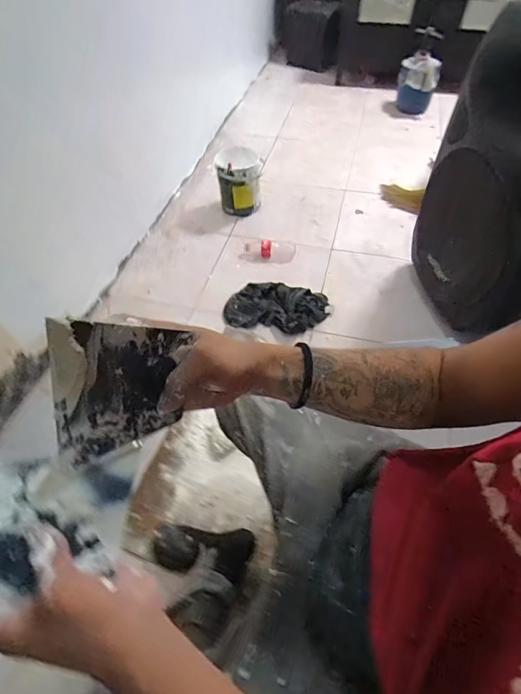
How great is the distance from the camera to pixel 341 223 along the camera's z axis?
147.9cm

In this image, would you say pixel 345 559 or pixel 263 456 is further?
pixel 263 456

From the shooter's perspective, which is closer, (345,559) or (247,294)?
(345,559)

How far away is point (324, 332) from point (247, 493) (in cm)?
53.6

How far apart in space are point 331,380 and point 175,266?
1.146 meters

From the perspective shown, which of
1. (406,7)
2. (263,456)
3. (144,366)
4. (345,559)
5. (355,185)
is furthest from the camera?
(406,7)

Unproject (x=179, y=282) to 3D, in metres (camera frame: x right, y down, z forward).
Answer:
(-0.287, -0.230, 1.347)

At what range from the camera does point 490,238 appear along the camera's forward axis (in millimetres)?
971

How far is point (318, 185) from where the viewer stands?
66.02 inches

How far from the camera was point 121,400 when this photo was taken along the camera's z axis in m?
0.283

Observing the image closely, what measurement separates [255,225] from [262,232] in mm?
37

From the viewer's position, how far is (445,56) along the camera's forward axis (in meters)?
1.897

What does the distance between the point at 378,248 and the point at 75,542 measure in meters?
1.332

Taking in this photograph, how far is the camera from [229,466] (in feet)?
3.003

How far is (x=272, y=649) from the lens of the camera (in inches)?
16.23

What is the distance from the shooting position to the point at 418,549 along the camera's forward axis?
33.4 centimetres

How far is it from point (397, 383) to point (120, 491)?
26.8 cm

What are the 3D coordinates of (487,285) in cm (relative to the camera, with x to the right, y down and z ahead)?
(64.0, -17.4, 107.0)

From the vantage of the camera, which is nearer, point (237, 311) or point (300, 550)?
point (300, 550)

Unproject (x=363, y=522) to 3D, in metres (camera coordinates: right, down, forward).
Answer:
(0.110, 0.189, 0.407)

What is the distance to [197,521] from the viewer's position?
0.854 meters

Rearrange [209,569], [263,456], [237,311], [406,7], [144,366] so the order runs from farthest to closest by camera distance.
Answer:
[406,7], [237,311], [209,569], [263,456], [144,366]

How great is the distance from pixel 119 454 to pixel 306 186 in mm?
1696
